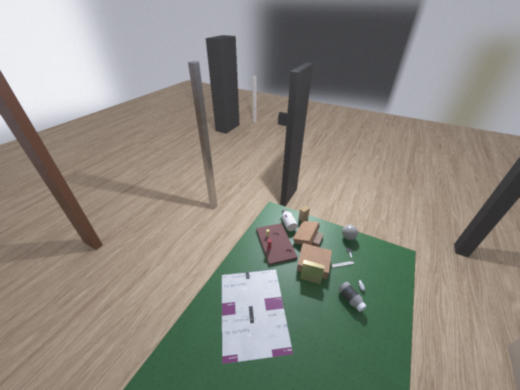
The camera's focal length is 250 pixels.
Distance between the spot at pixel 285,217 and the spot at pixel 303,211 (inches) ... 3
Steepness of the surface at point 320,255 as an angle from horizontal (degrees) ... 0
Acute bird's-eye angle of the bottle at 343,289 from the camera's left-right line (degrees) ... 62
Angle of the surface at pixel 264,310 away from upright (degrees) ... 90
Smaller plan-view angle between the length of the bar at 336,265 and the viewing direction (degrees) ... 78
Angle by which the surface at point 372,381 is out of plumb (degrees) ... 90
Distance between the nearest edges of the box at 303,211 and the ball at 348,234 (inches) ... 7
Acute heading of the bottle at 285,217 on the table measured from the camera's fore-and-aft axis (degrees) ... 16
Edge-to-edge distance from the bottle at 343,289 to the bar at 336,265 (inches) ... 3
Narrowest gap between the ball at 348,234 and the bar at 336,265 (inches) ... 4
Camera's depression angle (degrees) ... 39
